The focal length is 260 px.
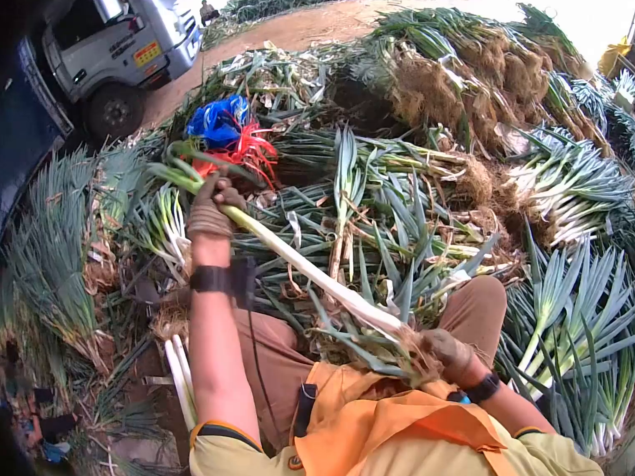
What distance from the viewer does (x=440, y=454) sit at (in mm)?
159

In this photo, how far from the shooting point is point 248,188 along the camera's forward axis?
1.289 metres

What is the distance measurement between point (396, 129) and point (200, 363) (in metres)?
1.322

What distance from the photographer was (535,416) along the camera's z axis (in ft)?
0.719

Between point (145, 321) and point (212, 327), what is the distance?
3.997 ft

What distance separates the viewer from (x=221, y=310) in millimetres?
330

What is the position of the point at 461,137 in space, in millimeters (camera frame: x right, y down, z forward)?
(763, -563, 1165)

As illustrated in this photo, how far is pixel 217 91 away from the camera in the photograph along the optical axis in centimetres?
130.3

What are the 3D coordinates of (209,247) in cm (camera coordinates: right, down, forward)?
(-15.9, 1.3, 35.4)

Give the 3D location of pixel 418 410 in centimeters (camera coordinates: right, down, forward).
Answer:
(8.8, 16.1, 18.5)

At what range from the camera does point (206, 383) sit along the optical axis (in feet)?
0.871

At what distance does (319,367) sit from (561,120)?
2.203m

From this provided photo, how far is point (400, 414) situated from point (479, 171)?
1.040 metres

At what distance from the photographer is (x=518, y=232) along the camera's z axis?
36.39 inches

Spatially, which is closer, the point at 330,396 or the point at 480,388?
the point at 480,388

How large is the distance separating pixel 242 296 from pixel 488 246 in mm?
880

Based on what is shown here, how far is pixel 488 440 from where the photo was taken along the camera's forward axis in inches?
5.66

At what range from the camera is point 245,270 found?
348mm

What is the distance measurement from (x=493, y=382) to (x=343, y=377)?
0.288m
